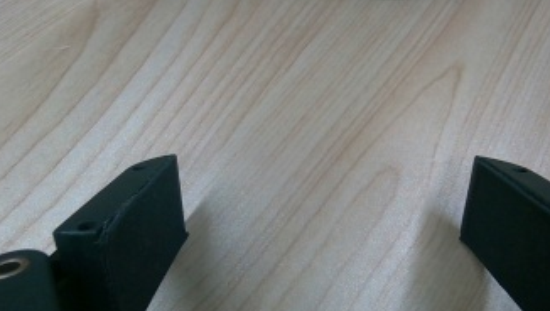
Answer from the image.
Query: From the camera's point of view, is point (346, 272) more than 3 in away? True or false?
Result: True.
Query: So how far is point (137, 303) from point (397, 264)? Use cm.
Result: 6.4 cm.
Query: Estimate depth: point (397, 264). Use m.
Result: 0.095 m.
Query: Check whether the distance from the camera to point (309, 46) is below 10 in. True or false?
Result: True.
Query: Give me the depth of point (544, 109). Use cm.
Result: 11.7 cm.
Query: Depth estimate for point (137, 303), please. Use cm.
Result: 7.0 cm.
